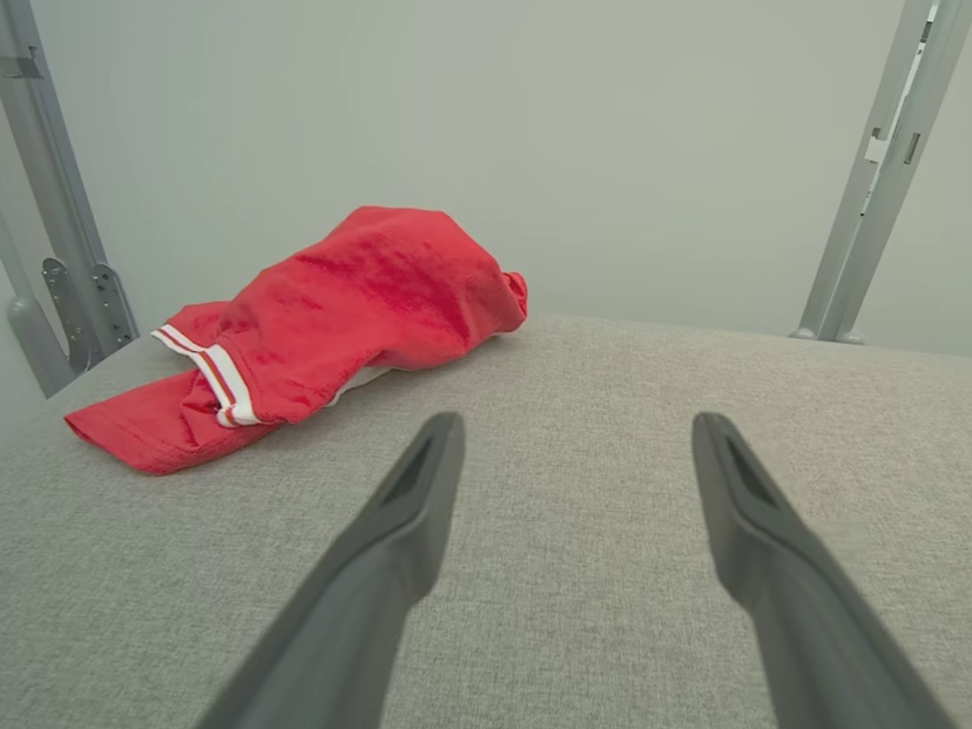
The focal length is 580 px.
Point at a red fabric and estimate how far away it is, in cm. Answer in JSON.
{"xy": [390, 296], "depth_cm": 34.7}
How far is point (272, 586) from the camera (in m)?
0.226
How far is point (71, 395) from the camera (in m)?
0.345
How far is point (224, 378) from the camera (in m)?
0.299
